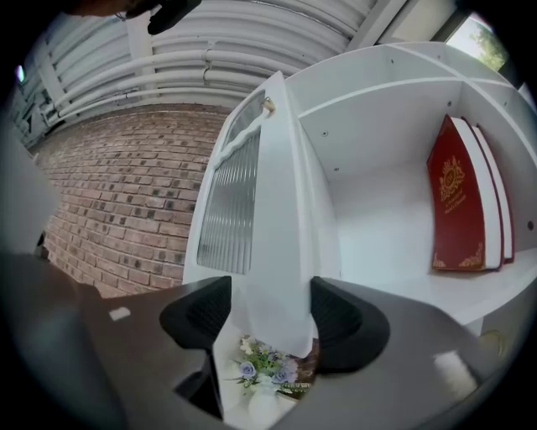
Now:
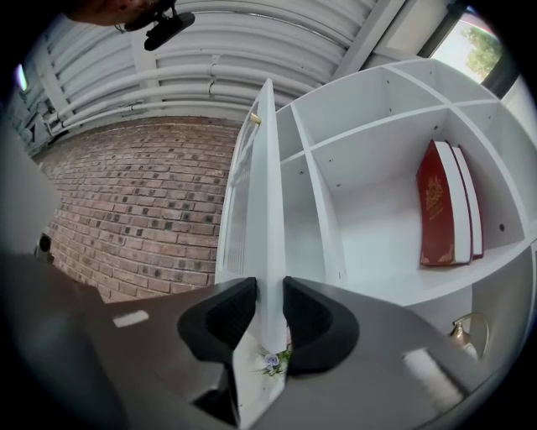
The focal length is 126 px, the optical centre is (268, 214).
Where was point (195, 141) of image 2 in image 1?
[186, 127]
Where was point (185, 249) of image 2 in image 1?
[166, 240]
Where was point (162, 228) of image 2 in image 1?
[144, 216]
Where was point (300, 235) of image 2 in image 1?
hidden
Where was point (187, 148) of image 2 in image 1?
[177, 134]
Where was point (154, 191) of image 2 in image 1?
[140, 178]
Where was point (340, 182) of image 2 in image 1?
[338, 165]
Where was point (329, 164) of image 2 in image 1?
[323, 139]
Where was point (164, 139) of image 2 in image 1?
[156, 126]
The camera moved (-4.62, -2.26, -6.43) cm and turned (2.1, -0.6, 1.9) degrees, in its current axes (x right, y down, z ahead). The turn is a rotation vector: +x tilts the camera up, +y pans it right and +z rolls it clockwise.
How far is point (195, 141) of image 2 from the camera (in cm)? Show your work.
Same point in image 1: (186, 127)
Lens distortion: too large to triangulate
Depth ≈ 79.0 cm
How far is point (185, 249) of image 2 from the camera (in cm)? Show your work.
Same point in image 1: (166, 240)
Lens distortion: too large to triangulate
Depth ≈ 52.8 cm
